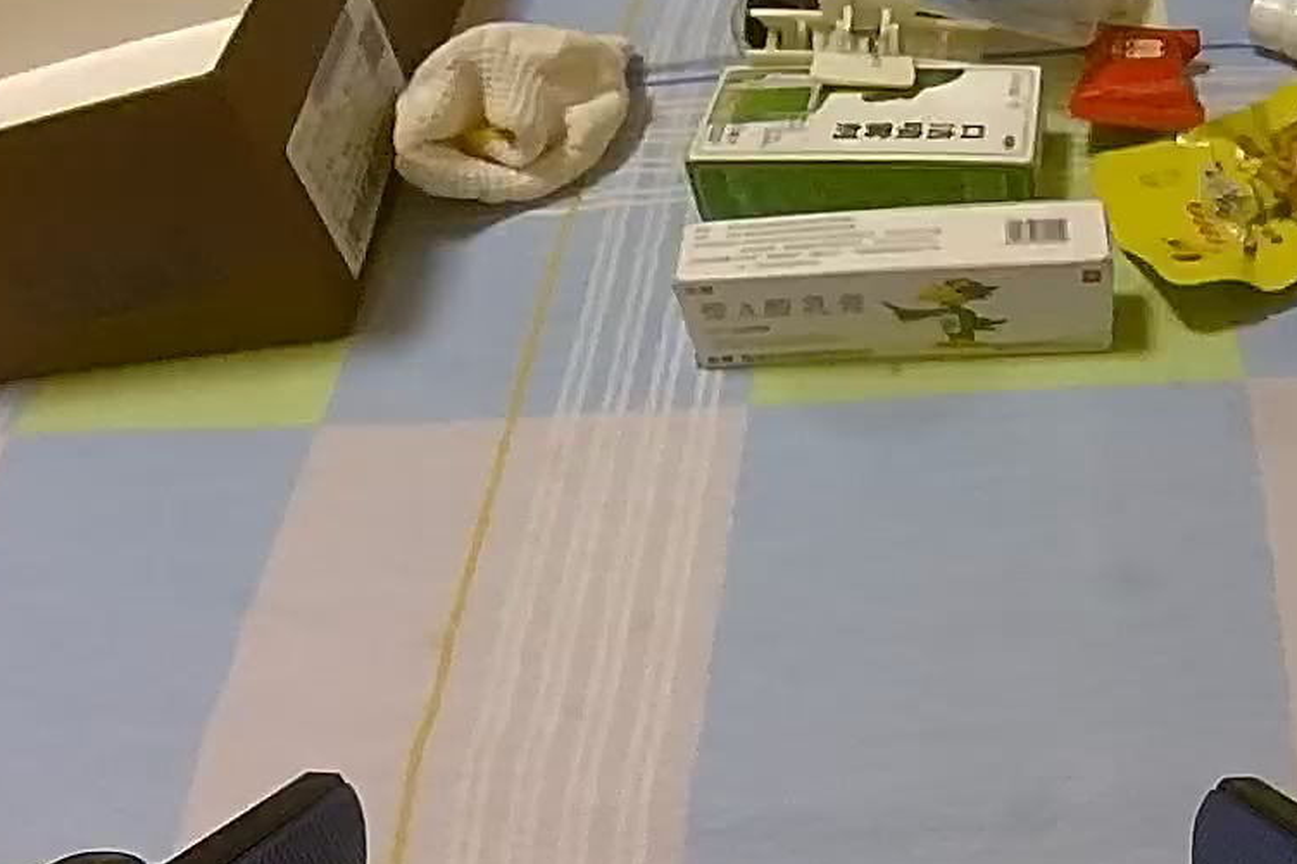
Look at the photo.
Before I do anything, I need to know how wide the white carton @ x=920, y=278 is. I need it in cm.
4.4 cm
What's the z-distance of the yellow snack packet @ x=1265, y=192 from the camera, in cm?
38.8 cm
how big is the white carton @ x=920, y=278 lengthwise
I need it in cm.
12.6 cm
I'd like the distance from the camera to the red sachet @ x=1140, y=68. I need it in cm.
42.8 cm
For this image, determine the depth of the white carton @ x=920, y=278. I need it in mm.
362 mm
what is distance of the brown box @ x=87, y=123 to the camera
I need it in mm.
353 mm
